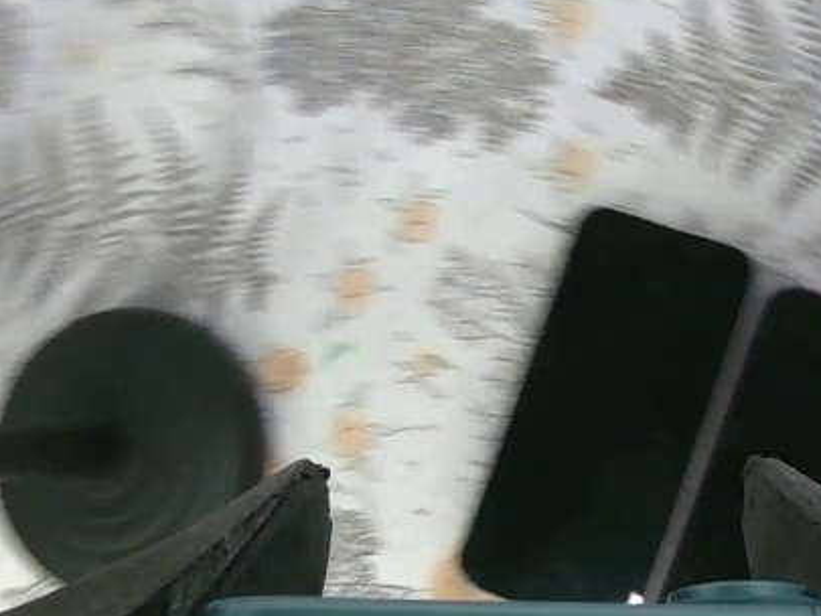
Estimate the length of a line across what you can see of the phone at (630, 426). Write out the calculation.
Actual span ≈ 6.5 cm
Edges: (522, 388), (694, 449)
Span in pixels = √((694 − 522)² + (449 − 388)²) = 182 px
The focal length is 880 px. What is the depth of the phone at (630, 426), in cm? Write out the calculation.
Distance from the camera = focal length × actual span / span in pixels = 880 × 6.5 / 182 = 31.4 cm
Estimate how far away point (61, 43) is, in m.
0.365
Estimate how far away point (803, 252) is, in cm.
31.5
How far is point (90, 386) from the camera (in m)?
0.333
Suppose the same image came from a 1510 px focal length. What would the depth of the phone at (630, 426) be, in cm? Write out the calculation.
Distance from the camera = focal length × actual span / span in pixels = 1510 × 6.5 / 182 = 53.9 cm
